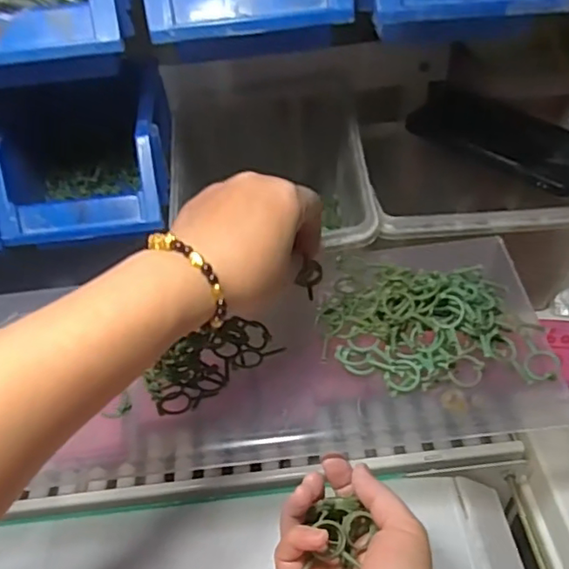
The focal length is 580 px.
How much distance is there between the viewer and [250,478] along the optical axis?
17.22 inches

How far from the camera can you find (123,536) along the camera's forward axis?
398 mm

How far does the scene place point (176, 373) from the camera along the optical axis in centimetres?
37.9

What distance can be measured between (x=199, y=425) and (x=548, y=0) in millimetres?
372

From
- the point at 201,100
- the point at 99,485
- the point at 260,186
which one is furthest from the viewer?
the point at 201,100

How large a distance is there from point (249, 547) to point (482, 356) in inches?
8.15

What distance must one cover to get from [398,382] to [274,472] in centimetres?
13.9

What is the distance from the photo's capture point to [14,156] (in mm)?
470

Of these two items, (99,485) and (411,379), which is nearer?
(411,379)

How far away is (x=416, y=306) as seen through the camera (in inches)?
15.14

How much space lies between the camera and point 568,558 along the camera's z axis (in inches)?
15.10

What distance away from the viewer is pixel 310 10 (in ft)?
1.257

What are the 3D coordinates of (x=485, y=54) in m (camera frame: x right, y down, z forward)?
(0.168, -0.181, 0.522)

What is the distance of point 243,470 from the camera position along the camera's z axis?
1.463 feet

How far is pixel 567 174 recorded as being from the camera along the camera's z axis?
0.485 metres

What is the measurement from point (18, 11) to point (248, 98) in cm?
24.0

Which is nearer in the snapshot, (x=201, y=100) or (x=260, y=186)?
(x=260, y=186)

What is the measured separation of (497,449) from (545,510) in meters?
0.059

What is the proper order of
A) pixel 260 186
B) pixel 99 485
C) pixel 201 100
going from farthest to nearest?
pixel 201 100, pixel 99 485, pixel 260 186

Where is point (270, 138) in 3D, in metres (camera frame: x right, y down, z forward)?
(-0.013, -0.136, 0.622)

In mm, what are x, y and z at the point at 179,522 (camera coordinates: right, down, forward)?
(-78, 179, 403)

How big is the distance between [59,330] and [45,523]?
0.240 m
